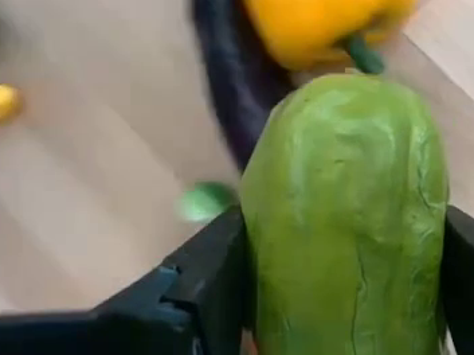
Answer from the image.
<question>Getting the purple eggplant to the green vegetable means moving it which way on screen, right or left?</question>
<answer>right</answer>
<question>What's the vertical direction in the image for the gripper to retreat from the purple eggplant?</question>
<answer>down</answer>
<question>Seen from the camera, does the green vegetable appear closer or farther than the purple eggplant?</question>
<answer>closer</answer>
<question>If the robot picked up the purple eggplant and carried it over to the green vegetable, would it move up or down in the image?</question>
<answer>down</answer>
